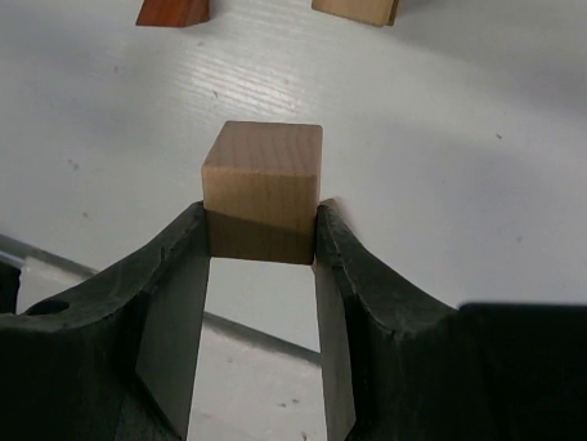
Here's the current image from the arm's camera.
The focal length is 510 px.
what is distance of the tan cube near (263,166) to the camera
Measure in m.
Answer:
0.128 m.
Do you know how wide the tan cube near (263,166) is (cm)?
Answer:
3.0 cm.
